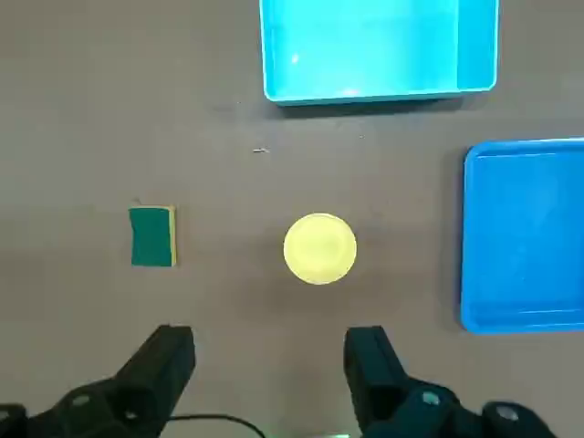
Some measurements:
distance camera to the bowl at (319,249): 600 mm
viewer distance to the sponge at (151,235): 614 mm
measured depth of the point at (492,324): 620 mm
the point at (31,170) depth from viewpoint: 601 mm
